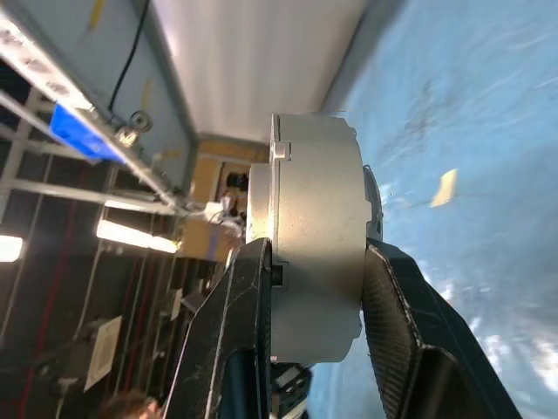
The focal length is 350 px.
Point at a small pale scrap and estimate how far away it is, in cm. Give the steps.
Pixel: (446, 191)
Edge pixels: (440, 205), (453, 169)
Size in pixels = sqrt((453 - 440)^2 + (205 - 169)^2) = 38 px
Real size: about 2.7 cm
Depth = focal length * real size / size in pixels = 350 * 2.7 / 38 = 24.9 cm
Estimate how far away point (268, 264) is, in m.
0.088
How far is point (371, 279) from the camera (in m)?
0.086
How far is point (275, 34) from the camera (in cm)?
81.0
